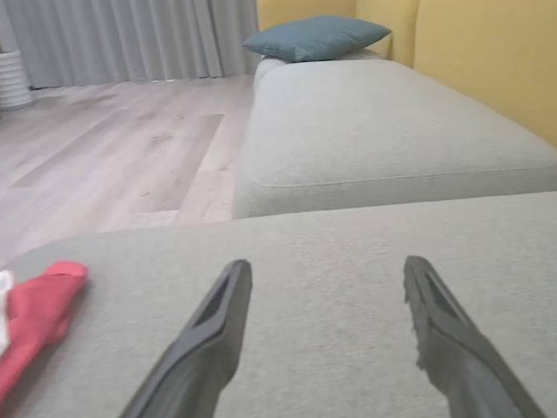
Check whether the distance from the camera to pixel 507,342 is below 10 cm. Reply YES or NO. NO
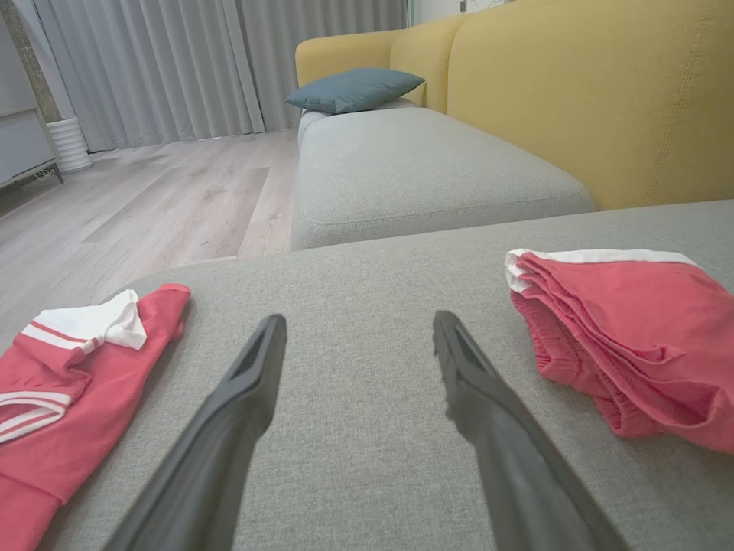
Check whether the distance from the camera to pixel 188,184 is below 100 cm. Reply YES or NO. NO
